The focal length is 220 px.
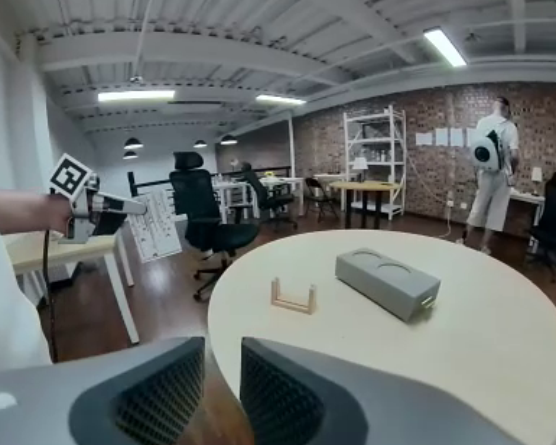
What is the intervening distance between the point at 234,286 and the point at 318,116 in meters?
5.544

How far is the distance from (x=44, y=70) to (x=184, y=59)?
67.52 inches

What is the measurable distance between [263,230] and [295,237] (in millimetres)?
2447

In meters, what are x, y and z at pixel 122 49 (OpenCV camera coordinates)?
(-1.614, -2.017, 1.706)

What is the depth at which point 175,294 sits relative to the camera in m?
1.662

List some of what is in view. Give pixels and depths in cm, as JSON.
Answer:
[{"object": "held card", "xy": [156, 237], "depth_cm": 38.0}, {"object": "holder", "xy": [295, 298], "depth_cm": 49.9}]

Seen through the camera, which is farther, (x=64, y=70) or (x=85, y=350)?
(x=64, y=70)

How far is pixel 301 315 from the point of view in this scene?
17.83 inches

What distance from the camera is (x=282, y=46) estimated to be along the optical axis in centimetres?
296.1

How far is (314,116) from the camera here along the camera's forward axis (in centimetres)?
531.9

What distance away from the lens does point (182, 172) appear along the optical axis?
1.660m

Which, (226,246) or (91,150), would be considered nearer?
(226,246)

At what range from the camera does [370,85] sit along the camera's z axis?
13.024 ft

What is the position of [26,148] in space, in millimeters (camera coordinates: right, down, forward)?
(-2266, -768, 1156)

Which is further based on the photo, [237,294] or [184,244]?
[184,244]

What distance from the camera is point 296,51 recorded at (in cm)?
316.2

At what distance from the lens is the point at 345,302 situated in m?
0.494

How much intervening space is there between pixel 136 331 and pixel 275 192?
2.941m
